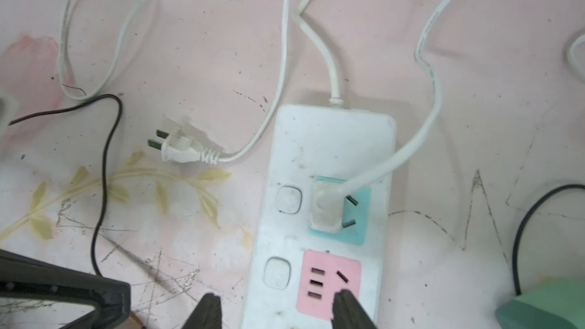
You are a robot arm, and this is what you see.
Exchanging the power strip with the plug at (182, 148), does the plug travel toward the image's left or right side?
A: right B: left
A: right

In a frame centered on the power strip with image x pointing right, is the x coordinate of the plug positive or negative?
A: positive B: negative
B: negative

